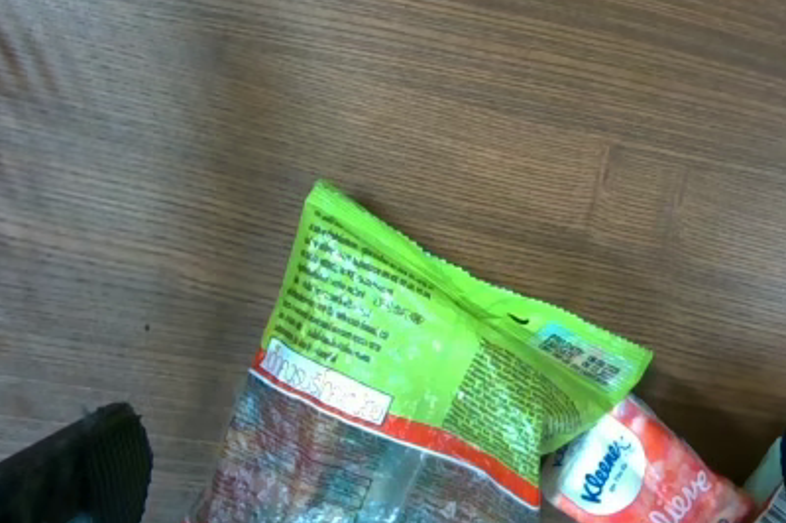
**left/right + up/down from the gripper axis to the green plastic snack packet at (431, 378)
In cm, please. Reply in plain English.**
Shift 1.3 centimeters left and 7.8 centimeters down.

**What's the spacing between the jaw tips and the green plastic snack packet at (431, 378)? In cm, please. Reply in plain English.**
I estimate 13.0 centimeters.

